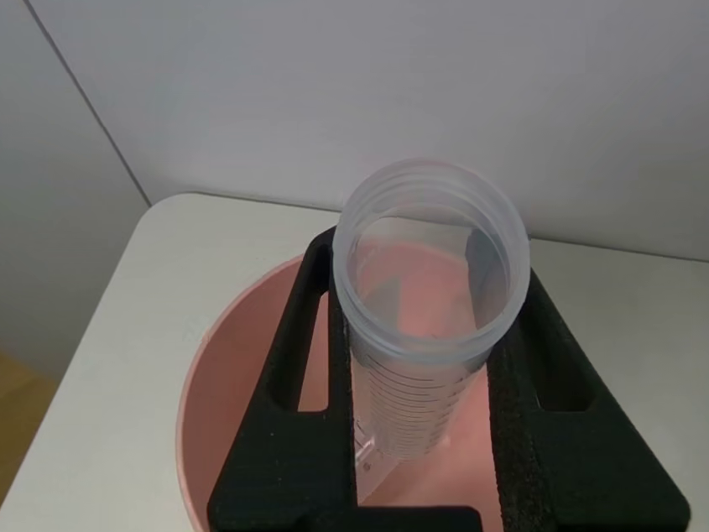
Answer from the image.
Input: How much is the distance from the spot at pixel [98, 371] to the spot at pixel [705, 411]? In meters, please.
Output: 0.321 m
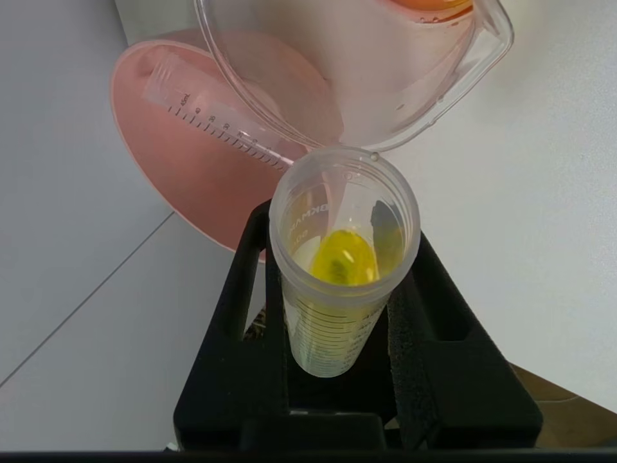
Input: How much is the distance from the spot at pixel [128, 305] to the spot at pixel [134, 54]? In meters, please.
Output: 0.317 m
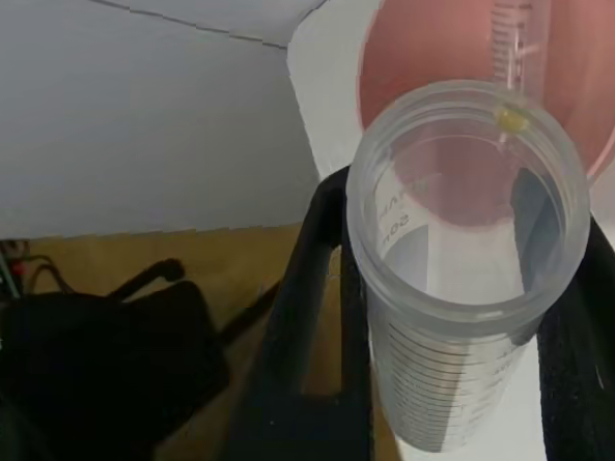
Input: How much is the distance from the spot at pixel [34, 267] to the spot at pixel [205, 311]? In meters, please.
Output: 1.338 m
